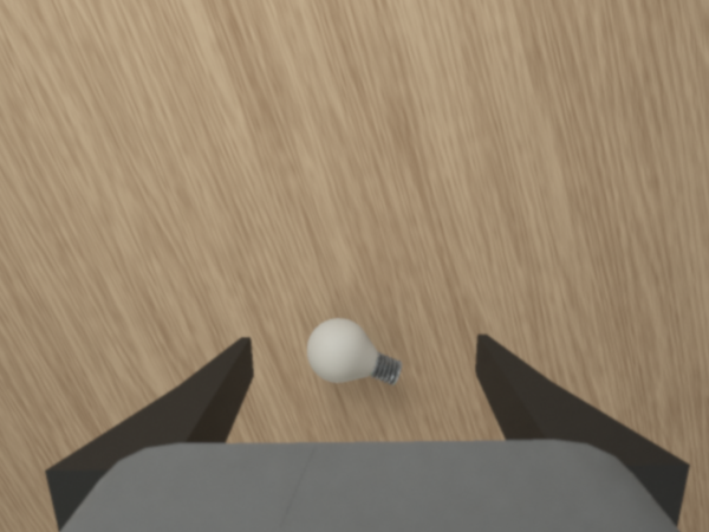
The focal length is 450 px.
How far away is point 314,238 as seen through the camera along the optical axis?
280 mm

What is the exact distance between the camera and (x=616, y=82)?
253 millimetres

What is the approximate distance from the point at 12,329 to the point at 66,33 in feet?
0.619

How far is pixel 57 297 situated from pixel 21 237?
0.042 m

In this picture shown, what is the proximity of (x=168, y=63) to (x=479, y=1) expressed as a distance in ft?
0.573

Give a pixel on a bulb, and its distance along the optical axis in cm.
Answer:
[349, 354], 26.1 cm

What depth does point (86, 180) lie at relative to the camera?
0.896 ft

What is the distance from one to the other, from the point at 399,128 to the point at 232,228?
0.118 meters

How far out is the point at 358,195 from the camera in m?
0.273

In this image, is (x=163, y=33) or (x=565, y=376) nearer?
(x=163, y=33)

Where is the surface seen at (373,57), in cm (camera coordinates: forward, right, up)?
(25.2, 1.1, 11.6)

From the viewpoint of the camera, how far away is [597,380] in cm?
30.3

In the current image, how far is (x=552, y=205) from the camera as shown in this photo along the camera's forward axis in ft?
0.892

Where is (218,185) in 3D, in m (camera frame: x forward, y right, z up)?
(0.272, -0.082, 0.049)

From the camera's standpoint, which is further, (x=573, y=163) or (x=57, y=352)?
(x=57, y=352)

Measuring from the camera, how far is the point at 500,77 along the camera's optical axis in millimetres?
253

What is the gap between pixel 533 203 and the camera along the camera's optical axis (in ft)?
0.892
